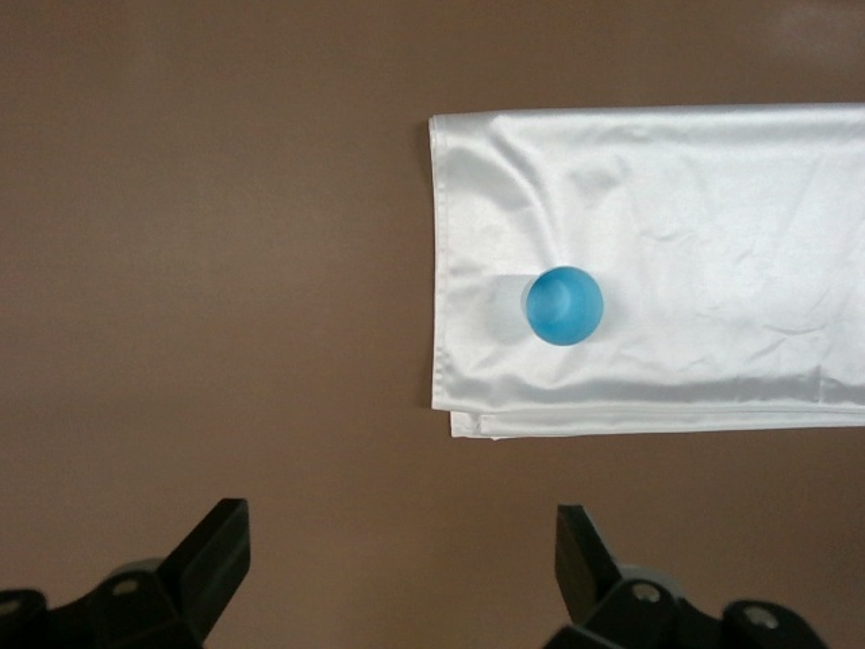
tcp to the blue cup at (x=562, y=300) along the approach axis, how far 0.329 metres.
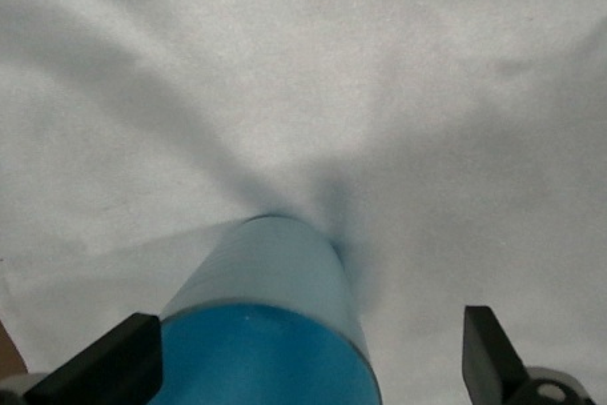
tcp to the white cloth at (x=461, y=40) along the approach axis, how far 0.044 metres.
